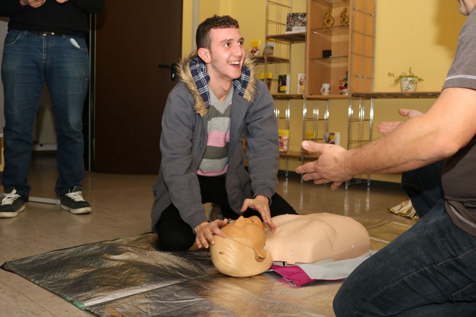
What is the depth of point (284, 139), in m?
5.305
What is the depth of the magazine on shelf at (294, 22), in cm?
519.1
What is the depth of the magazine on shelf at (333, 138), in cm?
495.7
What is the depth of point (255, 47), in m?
5.660
